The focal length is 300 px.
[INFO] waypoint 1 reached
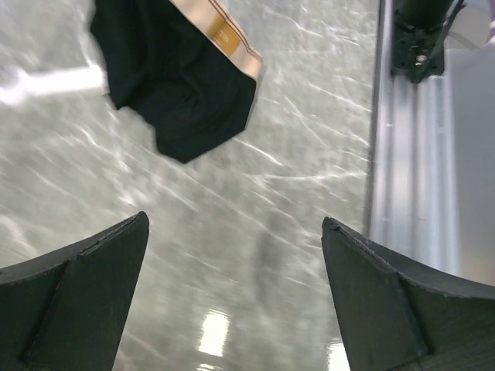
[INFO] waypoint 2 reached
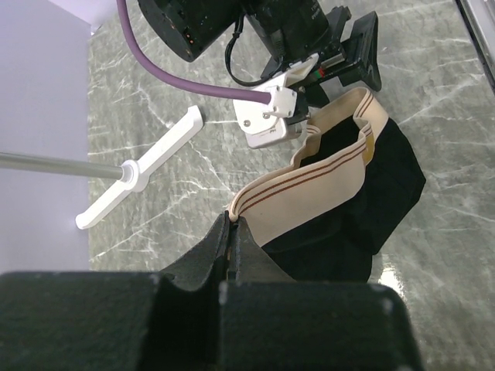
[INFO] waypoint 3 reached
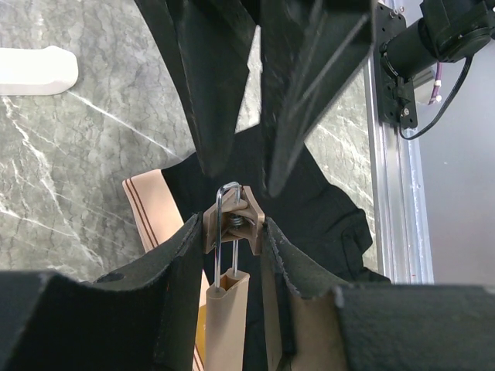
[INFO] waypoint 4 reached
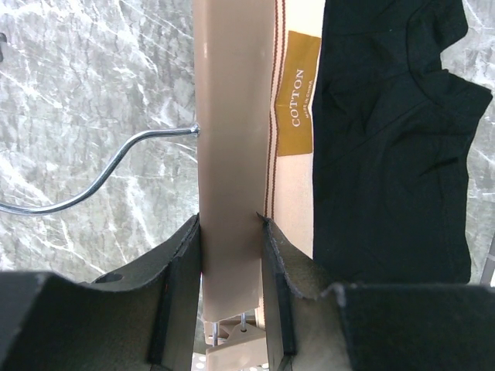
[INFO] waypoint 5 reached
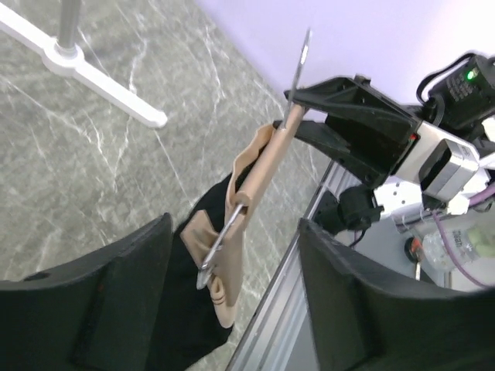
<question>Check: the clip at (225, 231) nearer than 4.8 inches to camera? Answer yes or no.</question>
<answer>No</answer>
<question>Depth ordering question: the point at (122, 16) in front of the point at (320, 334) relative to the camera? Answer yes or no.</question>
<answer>No</answer>
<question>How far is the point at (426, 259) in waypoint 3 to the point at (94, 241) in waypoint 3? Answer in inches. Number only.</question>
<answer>15.6</answer>
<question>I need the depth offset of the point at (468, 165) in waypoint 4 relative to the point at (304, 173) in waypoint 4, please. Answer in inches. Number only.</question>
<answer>3.4</answer>
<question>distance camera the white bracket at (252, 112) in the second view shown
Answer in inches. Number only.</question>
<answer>9.1</answer>
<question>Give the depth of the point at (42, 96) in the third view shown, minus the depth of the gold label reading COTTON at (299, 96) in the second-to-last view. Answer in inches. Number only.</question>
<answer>3.9</answer>
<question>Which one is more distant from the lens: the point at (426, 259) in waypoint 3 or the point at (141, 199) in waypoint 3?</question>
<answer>point at (426, 259) in waypoint 3</answer>
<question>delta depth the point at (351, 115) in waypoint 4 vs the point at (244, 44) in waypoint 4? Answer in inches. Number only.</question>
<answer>5.2</answer>
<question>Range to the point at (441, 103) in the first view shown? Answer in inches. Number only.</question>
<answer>15.3</answer>
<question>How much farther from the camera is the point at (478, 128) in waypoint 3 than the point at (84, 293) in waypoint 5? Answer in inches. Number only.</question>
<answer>18.0</answer>
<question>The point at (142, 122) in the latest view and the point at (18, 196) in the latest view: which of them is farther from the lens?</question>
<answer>point at (142, 122) in the latest view</answer>
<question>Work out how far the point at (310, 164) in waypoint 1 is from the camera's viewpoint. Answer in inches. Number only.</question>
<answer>14.8</answer>
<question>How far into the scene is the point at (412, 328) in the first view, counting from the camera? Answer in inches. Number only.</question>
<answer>2.7</answer>
